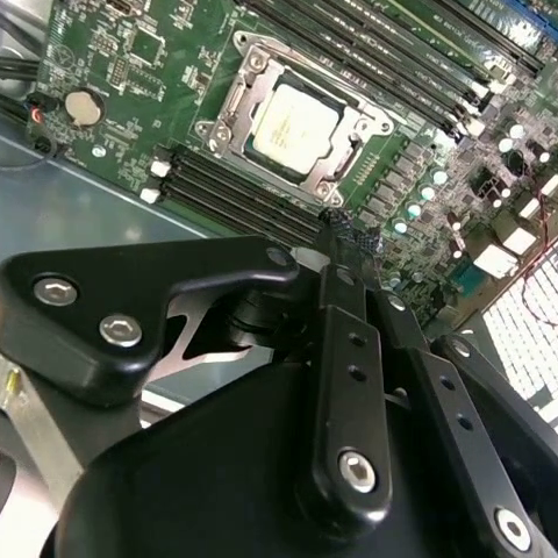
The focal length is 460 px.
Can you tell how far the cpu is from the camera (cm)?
26.5 centimetres
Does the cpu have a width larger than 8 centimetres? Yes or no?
no
